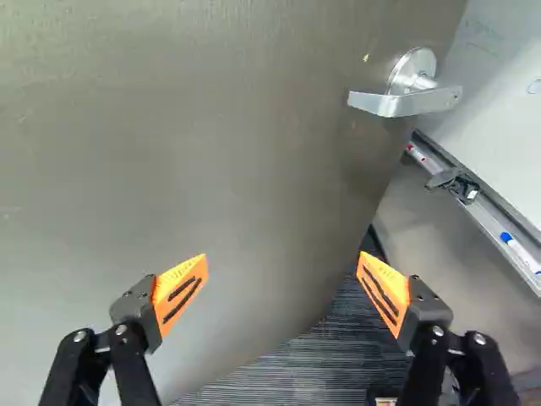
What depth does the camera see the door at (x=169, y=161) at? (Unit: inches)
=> 8.1
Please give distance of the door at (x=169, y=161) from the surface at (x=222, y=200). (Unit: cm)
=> 7.9
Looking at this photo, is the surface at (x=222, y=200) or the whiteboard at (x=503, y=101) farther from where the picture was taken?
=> whiteboard at (x=503, y=101)
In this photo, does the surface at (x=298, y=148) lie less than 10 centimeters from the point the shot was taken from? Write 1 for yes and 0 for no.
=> 0
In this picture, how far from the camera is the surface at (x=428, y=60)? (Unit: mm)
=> 270
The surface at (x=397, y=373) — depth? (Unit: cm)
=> 83.9
